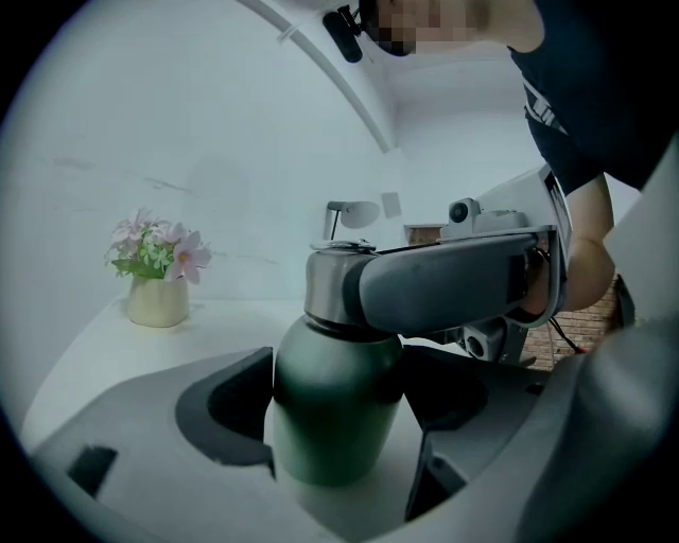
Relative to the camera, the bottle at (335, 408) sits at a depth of 0.074 m.
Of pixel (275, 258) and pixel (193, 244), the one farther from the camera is pixel (275, 258).
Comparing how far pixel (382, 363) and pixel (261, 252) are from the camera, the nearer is pixel (382, 363).
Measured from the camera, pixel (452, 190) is 1.120 m away.
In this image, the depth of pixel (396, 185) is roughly 1.299 m.
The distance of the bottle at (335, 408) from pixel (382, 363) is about 0.038 m.
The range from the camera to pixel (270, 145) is 0.483 m.
